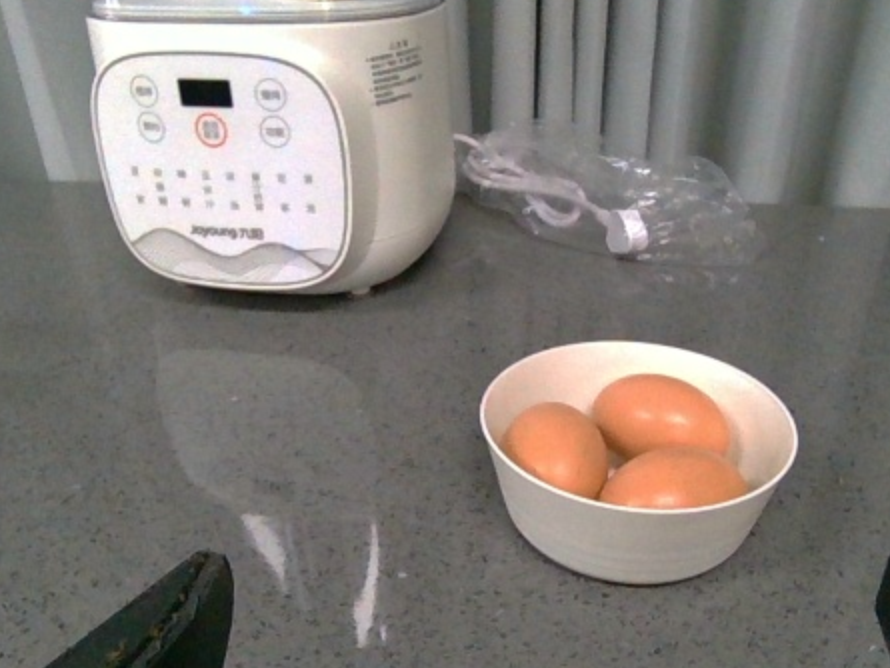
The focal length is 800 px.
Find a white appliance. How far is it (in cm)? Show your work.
Position in the image: (271, 121)
Opposite edges: (93, 103), (447, 91)
Size in the image = √((447 − 93)² + (103 − 91)²) = 354 px
Physical size ≈ 20.5 cm
Depth = focal length × physical size / size in the image = 800 × 20.5 / 354 = 46.3 cm
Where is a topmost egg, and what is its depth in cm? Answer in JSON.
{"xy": [645, 411], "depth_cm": 32.4}
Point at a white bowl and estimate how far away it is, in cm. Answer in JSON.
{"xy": [619, 545], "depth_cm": 27.1}
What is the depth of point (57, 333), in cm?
47.0
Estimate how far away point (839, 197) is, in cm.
69.6
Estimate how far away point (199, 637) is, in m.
0.091
